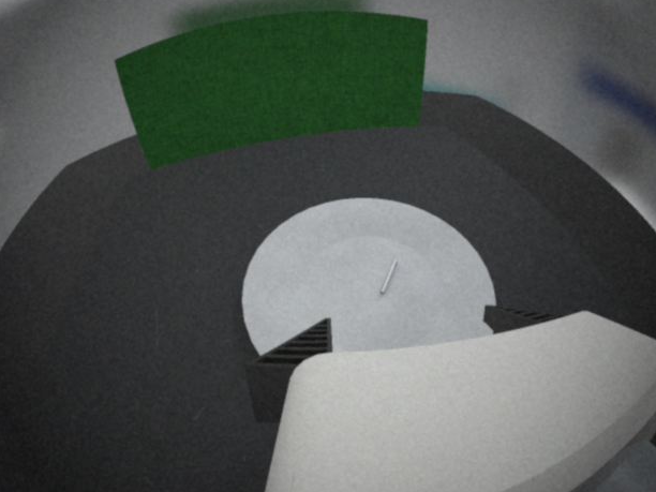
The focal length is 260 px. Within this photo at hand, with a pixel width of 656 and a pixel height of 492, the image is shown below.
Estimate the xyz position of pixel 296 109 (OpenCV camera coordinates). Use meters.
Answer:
(-0.075, -0.329, 0.572)

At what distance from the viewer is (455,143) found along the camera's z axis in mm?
473

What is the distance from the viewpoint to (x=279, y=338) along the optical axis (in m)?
0.19

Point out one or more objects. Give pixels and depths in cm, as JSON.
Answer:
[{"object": "plate", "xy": [352, 274], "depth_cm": 24.6}]

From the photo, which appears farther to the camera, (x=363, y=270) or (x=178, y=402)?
(x=363, y=270)

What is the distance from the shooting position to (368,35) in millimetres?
468

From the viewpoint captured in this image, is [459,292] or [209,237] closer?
[459,292]

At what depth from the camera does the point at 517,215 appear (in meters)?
0.31

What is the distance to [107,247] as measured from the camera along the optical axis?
0.29m

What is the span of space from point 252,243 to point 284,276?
6.9 centimetres

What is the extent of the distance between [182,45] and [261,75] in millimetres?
198

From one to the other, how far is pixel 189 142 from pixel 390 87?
20.78 inches

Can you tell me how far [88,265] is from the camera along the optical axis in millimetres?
265

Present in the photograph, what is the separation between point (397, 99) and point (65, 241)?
9.426ft

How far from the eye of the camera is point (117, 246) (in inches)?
11.44

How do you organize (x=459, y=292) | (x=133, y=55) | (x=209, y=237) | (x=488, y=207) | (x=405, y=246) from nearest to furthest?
(x=459, y=292), (x=405, y=246), (x=209, y=237), (x=488, y=207), (x=133, y=55)

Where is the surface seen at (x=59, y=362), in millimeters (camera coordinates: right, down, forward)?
(-304, 134, 162)

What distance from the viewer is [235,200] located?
0.34 metres
